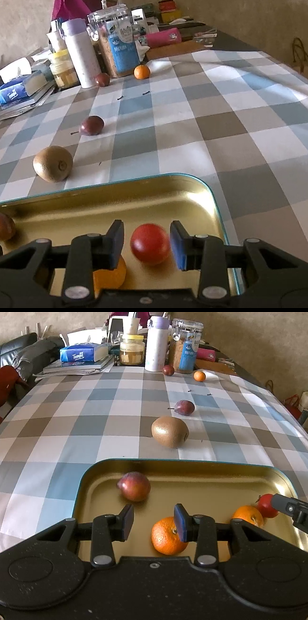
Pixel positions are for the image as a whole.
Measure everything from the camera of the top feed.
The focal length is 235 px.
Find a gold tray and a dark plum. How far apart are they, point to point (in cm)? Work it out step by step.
Gold tray: at (214, 211), depth ≈ 20.2 cm
Dark plum: at (91, 125), depth ≈ 36.9 cm
Difference in the image plane ≈ 18.5 cm
Depth difference = 36.9 - 20.2 = 16.7 cm
Distance = √(difference in the image plane² + depth difference²) = √(18.5² + 16.7²) = 24.9 cm
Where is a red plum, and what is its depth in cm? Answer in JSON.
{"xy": [0, 227], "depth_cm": 22.8}
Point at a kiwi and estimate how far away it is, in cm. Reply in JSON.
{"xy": [52, 164], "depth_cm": 28.6}
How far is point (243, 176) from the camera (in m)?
0.248
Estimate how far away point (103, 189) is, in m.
0.240
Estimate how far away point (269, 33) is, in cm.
144.8
